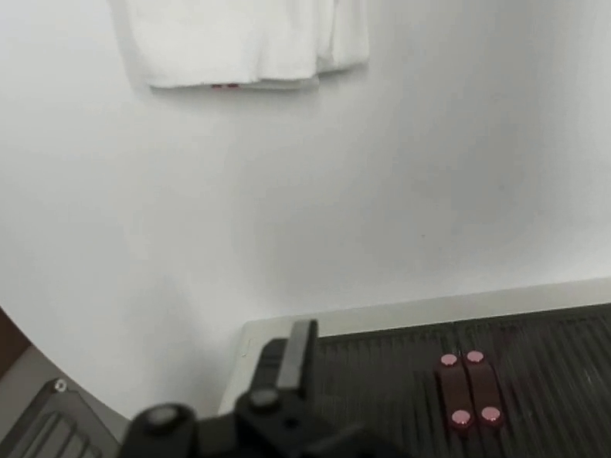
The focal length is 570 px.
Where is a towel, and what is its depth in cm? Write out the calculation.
Position in the image: (218, 43)
Edge pixels: (136, 44), (368, 44)
Size in pixels = 368 - 136 = 232 px
Actual size: about 20.1 cm
Distance = focal length * actual size / size in pixels = 570 * 20.1 / 232 = 49.4 cm
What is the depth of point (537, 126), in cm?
54.3
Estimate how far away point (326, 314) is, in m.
0.662
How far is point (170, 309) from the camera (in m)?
0.668
